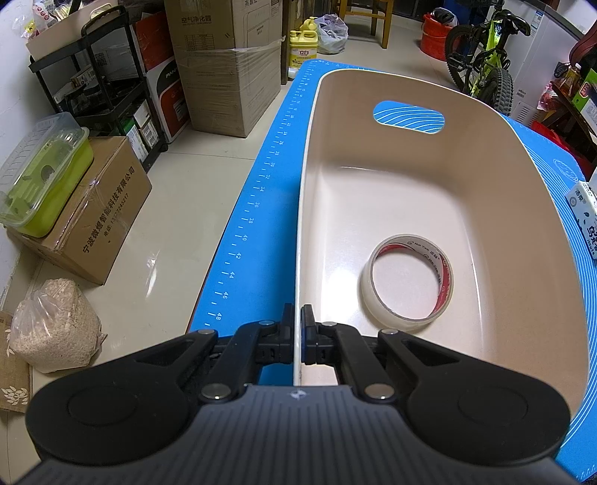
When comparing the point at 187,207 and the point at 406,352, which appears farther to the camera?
the point at 187,207

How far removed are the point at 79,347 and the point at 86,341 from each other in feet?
0.096

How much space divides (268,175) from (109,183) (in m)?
0.611

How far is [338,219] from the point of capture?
0.275m

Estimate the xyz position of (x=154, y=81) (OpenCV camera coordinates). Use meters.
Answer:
(-0.489, -0.551, 0.732)

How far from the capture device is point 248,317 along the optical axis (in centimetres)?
22.7

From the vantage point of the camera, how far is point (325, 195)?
0.944 ft

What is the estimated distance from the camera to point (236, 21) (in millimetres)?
594

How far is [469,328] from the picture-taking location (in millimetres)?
218

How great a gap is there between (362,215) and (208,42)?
0.777m

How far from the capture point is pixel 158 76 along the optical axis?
738 mm

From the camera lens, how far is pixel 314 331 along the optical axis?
0.102 m

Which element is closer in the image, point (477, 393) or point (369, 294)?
point (477, 393)

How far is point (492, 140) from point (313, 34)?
4.301ft

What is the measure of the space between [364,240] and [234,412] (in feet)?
0.756

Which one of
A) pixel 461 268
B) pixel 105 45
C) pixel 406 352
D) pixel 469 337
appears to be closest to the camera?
pixel 406 352

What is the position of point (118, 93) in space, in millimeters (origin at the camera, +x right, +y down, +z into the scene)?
(-590, -489, 667)

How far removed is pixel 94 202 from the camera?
1.952 feet

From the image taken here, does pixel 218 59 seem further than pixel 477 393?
Yes

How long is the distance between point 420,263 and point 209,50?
2.800 ft

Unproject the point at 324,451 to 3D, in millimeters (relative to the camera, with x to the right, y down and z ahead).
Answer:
(5, 39, 42)

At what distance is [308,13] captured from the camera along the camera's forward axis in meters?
1.307

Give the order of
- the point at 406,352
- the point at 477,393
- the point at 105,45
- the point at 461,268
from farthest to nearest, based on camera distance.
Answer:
the point at 105,45
the point at 461,268
the point at 406,352
the point at 477,393
